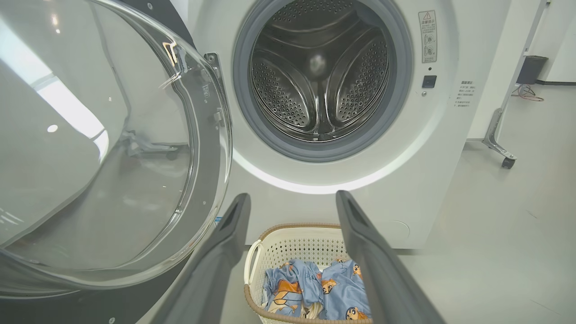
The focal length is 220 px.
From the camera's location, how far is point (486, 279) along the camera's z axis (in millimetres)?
553

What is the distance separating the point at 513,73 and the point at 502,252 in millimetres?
810

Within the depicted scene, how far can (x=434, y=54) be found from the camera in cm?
38.3

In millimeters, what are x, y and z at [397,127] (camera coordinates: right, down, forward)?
(228, -91, 465)

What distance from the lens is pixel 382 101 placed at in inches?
17.27

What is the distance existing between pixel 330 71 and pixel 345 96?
60mm

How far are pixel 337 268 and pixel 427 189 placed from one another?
0.926 feet

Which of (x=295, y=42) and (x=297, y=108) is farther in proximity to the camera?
(x=297, y=108)

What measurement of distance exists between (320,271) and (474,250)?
0.459 meters

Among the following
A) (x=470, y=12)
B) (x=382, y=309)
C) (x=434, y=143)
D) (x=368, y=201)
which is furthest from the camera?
(x=368, y=201)

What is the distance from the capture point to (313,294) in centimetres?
48.4

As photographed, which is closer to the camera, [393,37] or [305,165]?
[393,37]

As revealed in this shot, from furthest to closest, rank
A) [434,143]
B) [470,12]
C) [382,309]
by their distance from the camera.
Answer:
1. [434,143]
2. [470,12]
3. [382,309]

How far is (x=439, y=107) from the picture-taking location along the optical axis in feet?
1.387

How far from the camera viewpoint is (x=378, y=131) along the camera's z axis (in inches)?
18.55

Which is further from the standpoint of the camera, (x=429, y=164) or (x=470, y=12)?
(x=429, y=164)

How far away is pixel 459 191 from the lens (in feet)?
2.826

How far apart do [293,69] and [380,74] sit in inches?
6.58

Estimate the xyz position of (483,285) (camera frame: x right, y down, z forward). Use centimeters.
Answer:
(49.4, 29.0, 54.2)

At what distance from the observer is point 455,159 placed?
462 mm

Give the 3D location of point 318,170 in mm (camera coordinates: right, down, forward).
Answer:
(72, -1, 530)

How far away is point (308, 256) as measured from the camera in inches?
23.47

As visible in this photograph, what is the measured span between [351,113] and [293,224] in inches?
11.83
